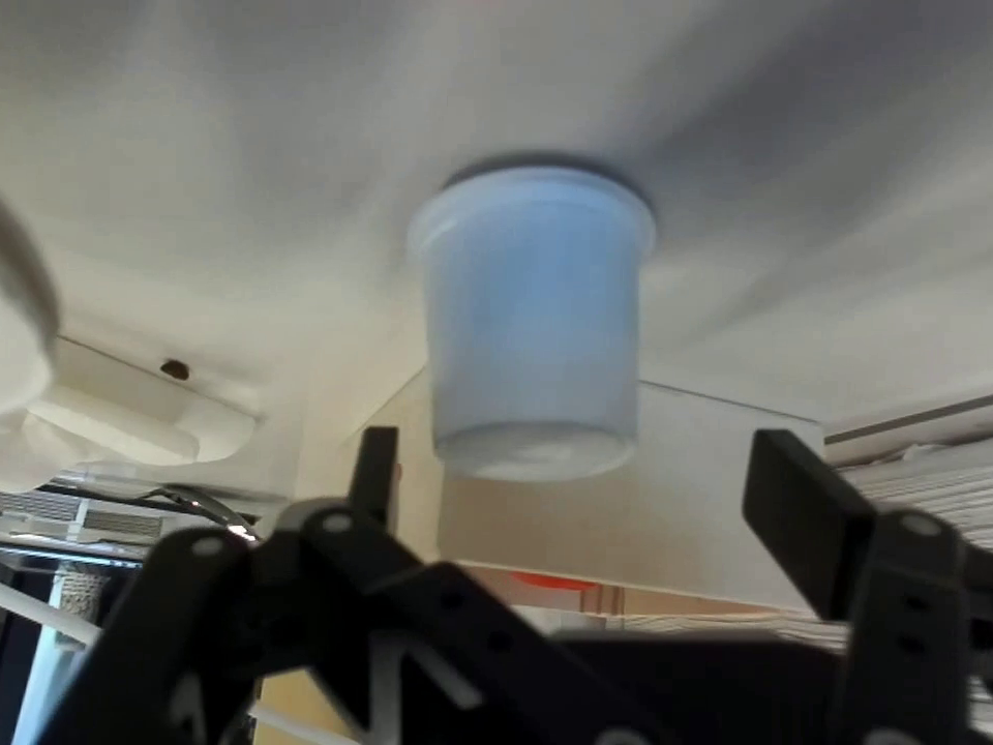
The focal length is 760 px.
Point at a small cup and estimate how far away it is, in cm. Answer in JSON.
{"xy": [532, 321], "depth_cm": 13.6}
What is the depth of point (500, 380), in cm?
13.5
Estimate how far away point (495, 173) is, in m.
0.139
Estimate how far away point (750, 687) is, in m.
0.087
